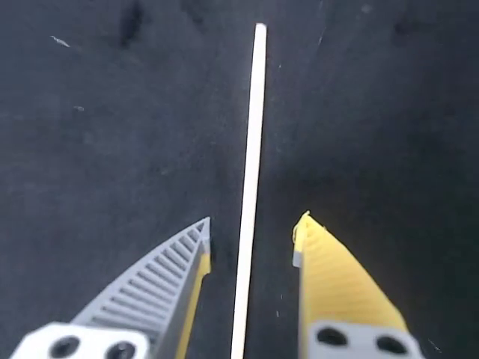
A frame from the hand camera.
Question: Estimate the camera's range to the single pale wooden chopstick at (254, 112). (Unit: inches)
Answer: Roughly 5.8 in from the viewpoint.

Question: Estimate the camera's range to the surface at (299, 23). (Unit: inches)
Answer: Roughly 5.6 in from the viewpoint.

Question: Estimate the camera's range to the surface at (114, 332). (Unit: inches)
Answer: Roughly 2.9 in from the viewpoint.

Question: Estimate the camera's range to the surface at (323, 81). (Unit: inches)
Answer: Roughly 5.7 in from the viewpoint.

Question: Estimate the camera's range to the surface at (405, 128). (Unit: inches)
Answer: Roughly 5.7 in from the viewpoint.

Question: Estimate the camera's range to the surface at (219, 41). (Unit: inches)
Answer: Roughly 5.7 in from the viewpoint.

